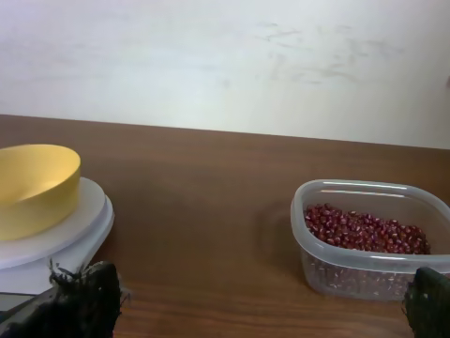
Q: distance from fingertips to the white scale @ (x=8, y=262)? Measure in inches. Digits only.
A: 11.2
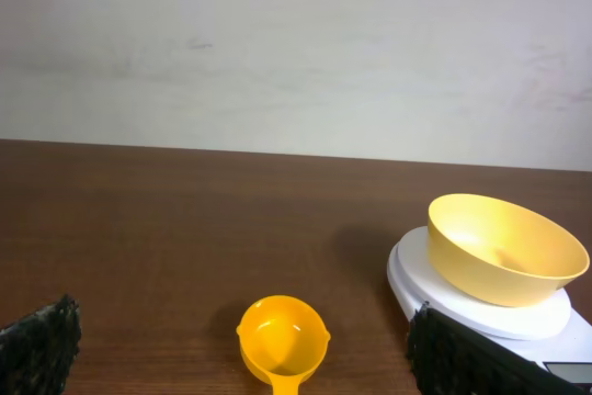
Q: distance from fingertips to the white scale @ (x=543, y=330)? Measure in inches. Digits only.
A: 12.0
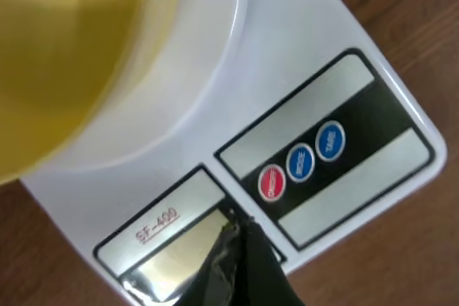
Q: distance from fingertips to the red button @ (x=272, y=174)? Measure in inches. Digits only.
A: 1.7
